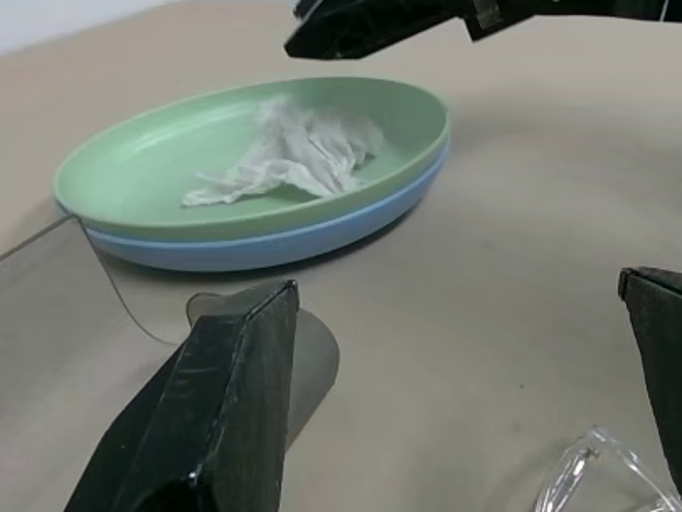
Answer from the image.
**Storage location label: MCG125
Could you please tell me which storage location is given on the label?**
MCG125

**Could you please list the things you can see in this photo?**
There are two stacked plates, a crumpled white tissue, a clear plastic-looking object, a grey rounded object, a flat greyish panel and black gripper parts on a beige surface.

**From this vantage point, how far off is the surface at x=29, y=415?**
219 mm

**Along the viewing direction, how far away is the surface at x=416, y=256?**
274 mm

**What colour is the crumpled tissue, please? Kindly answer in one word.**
White

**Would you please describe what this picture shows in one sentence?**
A close view from a gripper shows a crumpled tissue lying on a stack of two plates on a beige surface, with black gripper fingers and another black mechanical part around the edges.

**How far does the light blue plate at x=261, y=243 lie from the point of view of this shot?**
270 mm

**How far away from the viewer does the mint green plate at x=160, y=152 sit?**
386 mm

